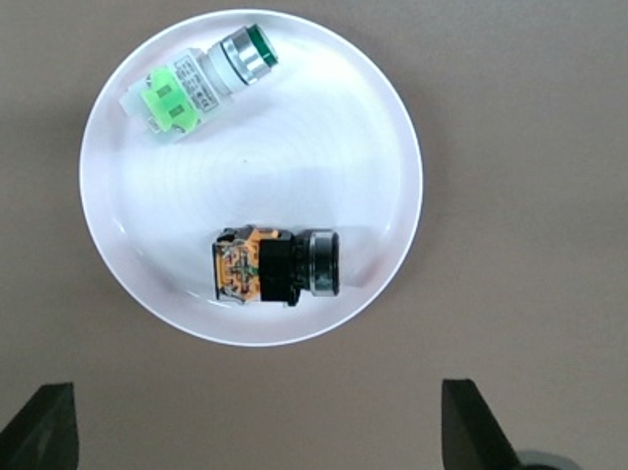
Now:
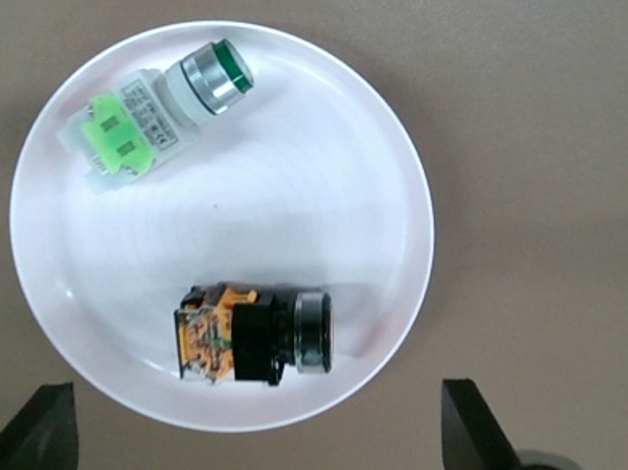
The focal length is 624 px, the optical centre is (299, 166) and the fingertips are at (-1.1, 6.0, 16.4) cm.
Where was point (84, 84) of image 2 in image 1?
[142, 60]
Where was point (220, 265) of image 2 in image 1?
[248, 211]
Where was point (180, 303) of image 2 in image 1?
[216, 239]
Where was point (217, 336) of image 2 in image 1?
[247, 264]
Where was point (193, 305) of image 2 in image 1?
[227, 240]
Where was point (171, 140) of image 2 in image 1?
[212, 104]
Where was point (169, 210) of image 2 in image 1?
[207, 164]
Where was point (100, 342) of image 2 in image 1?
[148, 272]
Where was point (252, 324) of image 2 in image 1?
[275, 255]
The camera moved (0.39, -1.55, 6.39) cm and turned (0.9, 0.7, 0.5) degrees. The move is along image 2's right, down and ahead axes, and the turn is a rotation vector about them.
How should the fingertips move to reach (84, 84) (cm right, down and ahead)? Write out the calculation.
Same point in image 1: (142, 60)
Lens distortion: small
Corrected for the turn = (142, 60) rotated by (-0.9, -0.7, -0.5) degrees = (133, 71)
Disparity in x = 133 − 84 = 49 px
Pixels from centre = 133 − 299 = -166 px
Depth = (focal length × move right − pixels from centre × move ahead) ÷ disparity = (624 × 0.39 − (-166) × 6.39) ÷ 49 = (243.36 − (-1060.74)) ÷ 49 = 1304.1 ÷ 49 = 26.6 cm
Right of the camera = (x − centre x) × depth ÷ focal length = (84 − 299) × 26.6 ÷ 624 = -9.2 cm
Down from the camera = (y − centre y) × depth ÷ focal length = (84 − 166) × 26.6 ÷ 624 = -3.5 cm
From the fingertips = (right, down, depth) − fingertips = (-9.2, -3.5, 26.6) − (-1.1, 6.0, 16.4) = (-8.1, -9.5, 10.2) cm
Between the fingers? no
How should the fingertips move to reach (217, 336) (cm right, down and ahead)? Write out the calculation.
Same point in image 1: (247, 264)
Lens distortion: small
Corrected for the turn = (247, 264) rotated by (-0.9, -0.7, -0.5) degrees = (240, 275)
Disparity in y = 275 − 336 = -61 px
Pixels from centre = 275 − 166 = 109 px
Depth = (focal length × move down − pixels from centre × move ahead) ÷ disparity = (624 × (-1.55) − 109 × 6.39) ÷ (-61) = (-967.2 − 696.51) ÷ (-61) = -1663.71 ÷ (-61) = 27.3 cm
Right of the camera = (x − centre x) × depth ÷ focal length = (217 − 299) × 27.3 ÷ 624 = -3.6 cm
Down from the camera = (y − centre y) × depth ÷ focal length = (336 − 166) × 27.3 ÷ 624 = 7.4 cm
From the fingertips = (right, down, depth) − fingertips = (-3.6, 7.4, 27.3) − (-1.1, 6.0, 16.4) = (-2.5, 1.4, 10.9) cm
Between the fingers? no
